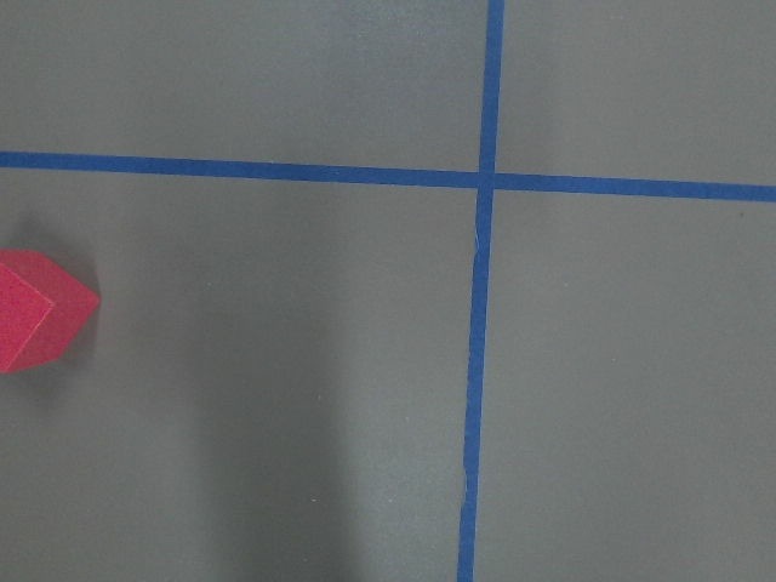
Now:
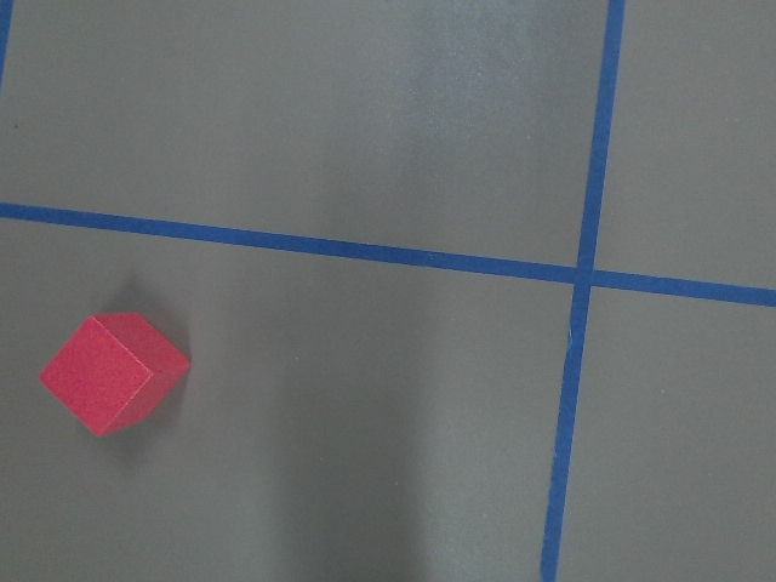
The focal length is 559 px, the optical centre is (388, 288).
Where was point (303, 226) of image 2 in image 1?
[204, 148]
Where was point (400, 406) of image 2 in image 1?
[317, 322]
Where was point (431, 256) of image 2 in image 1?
[336, 171]
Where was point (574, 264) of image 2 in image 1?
[476, 169]
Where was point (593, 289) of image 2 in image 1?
[496, 192]
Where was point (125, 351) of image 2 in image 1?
[22, 282]
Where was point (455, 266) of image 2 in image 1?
[360, 179]
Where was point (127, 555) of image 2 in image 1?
[54, 497]
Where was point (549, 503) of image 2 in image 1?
[467, 401]
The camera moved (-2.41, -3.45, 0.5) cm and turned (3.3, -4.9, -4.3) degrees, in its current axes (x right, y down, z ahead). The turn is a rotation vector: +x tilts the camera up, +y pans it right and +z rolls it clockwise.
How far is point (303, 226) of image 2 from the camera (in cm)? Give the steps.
Match in image 1: (204, 148)
Lens distortion: small
Without the rotation = (204, 148) rotated by (-3.3, 4.9, 4.3) degrees = (267, 173)
Parallax in y = 173 - 226 = -53 px
Pixels from centre = 173 - 288 = -115 px
Depth = (focal length * move down - pixels from centre * move ahead) / parallax = (559 * (-3.45) - (-115) * 0.5) / (-53) = (-1928.55 - (-57.5)) / (-53) = -1871.05 / (-53) = 35.3 cm
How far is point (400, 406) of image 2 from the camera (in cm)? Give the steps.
Match in image 1: (317, 322)
Lens distortion: small
Without the rotation = (317, 322) rotated by (-3.3, 4.9, 4.3) degrees = (361, 350)
Parallax in y = 350 - 406 = -56 px
Pixels from centre = 350 - 288 = 62 px
Depth = (focal length * move down - pixels from centre * move ahead) / parallax = (559 * (-3.45) - 62 * 0.5) / (-56) = (-1928.55 - 31) / (-56) = -1959.55 / (-56) = 35.0 cm
